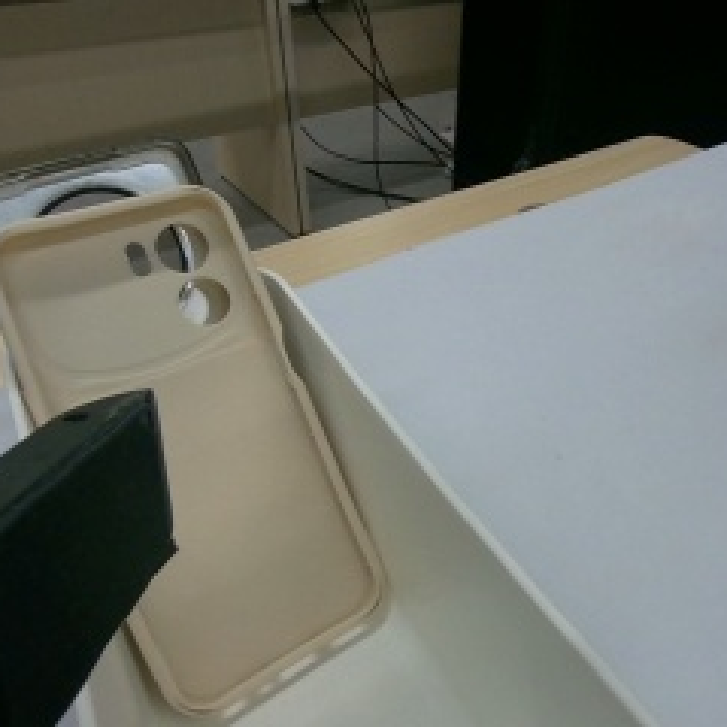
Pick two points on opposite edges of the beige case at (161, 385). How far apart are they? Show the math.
Actual size ≈ 17.1 cm
Edge pixels: (87, 210), (285, 679)
Apparent size = sqrt((285 - 87)^2 + (679 - 210)^2) = 509 px
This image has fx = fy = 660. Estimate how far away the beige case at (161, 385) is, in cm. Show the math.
Depth = focal length * actual size / apparent size = 660 * 17.1 / 509 = 22.2 cm
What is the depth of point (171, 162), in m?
0.238
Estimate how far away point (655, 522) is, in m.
0.283
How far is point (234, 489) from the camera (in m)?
0.230
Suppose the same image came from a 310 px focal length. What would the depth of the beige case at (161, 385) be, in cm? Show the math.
Depth = focal length * actual size / apparent size = 310 * 17.1 / 509 = 10.4 cm
